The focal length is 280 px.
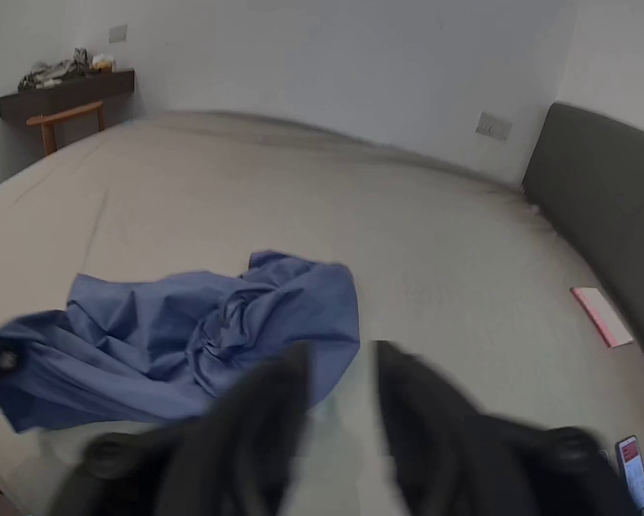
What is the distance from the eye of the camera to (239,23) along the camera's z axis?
37.30 inches

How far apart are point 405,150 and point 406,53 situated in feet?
1.51

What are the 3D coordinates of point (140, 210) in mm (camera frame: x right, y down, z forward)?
(-397, -93, 514)

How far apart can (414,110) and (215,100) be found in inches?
39.16

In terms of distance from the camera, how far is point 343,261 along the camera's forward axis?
0.50 meters

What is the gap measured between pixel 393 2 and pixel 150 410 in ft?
4.70

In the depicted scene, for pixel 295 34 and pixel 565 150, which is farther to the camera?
pixel 295 34

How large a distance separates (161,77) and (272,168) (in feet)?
3.63

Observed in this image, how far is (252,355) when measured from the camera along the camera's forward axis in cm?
28.9

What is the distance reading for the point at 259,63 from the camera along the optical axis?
3.499 feet

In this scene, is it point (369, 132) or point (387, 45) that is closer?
point (387, 45)

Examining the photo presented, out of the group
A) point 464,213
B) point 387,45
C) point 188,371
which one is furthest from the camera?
point 387,45

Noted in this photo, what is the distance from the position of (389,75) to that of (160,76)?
124.0 centimetres

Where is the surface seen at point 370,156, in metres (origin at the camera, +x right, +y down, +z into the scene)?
(0.189, -0.397, 1.028)

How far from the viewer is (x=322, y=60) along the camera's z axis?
102.1cm

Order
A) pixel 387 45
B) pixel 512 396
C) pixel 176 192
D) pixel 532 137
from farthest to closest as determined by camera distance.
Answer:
1. pixel 532 137
2. pixel 387 45
3. pixel 176 192
4. pixel 512 396

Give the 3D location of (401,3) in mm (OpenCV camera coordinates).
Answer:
(326, -1078, 802)

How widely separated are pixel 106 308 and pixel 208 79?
1329 millimetres

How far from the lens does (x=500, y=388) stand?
0.32 meters

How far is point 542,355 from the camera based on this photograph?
37.0cm

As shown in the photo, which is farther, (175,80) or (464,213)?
(175,80)

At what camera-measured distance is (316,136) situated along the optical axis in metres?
1.11

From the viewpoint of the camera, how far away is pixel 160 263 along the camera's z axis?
414mm
